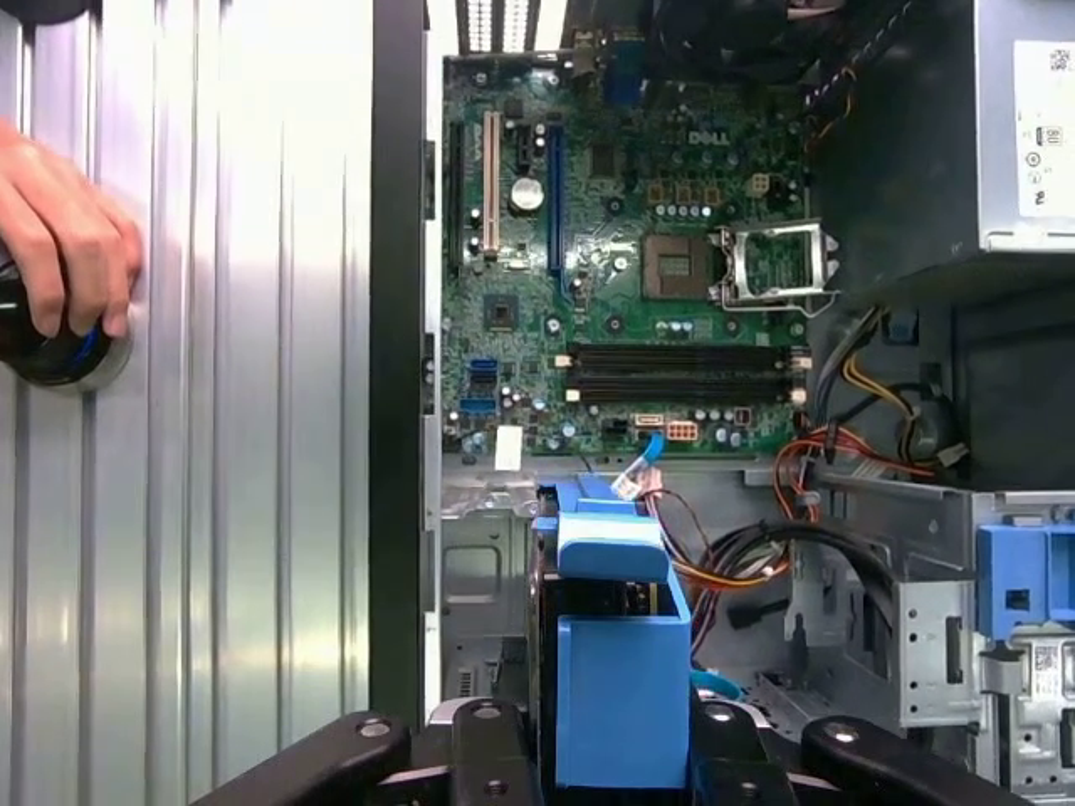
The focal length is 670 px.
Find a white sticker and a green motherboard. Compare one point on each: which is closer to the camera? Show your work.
White sticker: at (1043, 62), depth: about 29.2 cm
Green motherboard: at (592, 336), depth: about 41.9 cm
Depths: 29.2 < 41.9
Closer: white sticker
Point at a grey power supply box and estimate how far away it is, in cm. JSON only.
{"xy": [946, 183], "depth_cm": 30.9}
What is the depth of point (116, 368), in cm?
40.7
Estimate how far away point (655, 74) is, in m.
0.37
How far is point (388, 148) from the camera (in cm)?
25.4
